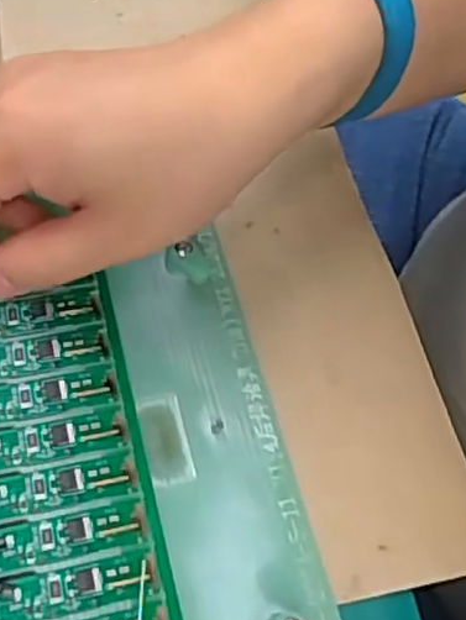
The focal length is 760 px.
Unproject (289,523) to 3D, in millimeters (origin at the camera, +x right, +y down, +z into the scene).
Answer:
(19, 76, 293)

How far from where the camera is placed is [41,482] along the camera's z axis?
0.276 meters

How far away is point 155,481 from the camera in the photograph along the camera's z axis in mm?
290

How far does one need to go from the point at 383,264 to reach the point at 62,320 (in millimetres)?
146

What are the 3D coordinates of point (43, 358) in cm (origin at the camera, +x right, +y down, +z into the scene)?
(-7.4, 1.9, 29.4)

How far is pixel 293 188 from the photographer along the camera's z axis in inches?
13.74

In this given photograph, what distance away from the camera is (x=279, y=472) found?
29.9 cm

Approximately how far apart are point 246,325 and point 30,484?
0.107m

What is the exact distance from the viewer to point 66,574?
0.267 m

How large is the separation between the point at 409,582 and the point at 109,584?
0.107m

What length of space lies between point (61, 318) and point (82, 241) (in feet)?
0.176

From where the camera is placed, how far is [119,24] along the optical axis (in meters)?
0.382

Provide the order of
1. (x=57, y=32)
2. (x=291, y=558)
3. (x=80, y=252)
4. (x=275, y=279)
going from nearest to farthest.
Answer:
(x=80, y=252), (x=291, y=558), (x=275, y=279), (x=57, y=32)

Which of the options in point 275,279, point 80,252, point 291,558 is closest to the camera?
point 80,252

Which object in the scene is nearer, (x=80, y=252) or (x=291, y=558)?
(x=80, y=252)

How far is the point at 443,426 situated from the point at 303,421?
0.057 metres

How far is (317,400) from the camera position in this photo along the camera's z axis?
0.318 metres

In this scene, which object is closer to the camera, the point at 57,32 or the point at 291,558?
the point at 291,558

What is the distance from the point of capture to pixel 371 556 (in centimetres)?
29.6

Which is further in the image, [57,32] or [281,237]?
[57,32]

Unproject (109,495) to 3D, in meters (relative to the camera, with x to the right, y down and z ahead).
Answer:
(-0.045, 0.066, 0.280)

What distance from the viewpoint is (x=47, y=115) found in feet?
0.767

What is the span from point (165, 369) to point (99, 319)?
3.3 centimetres
